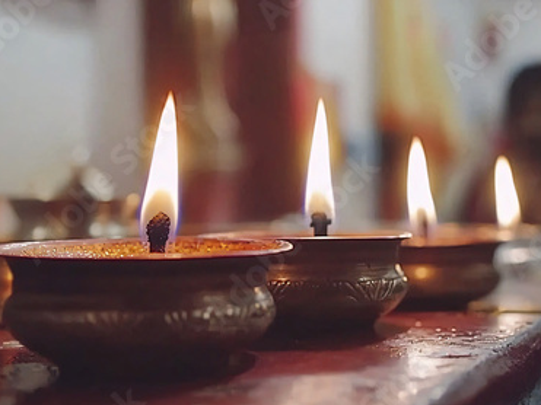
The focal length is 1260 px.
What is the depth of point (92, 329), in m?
0.372
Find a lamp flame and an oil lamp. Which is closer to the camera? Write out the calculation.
Lamp flame: pixel (162, 174), depth ~ 44.2 cm
Oil lamp: pixel (140, 290), depth ~ 37.6 cm
Comparison: 37.6 < 44.2
Closer to the camera: oil lamp
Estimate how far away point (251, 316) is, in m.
0.395
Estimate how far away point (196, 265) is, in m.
0.382
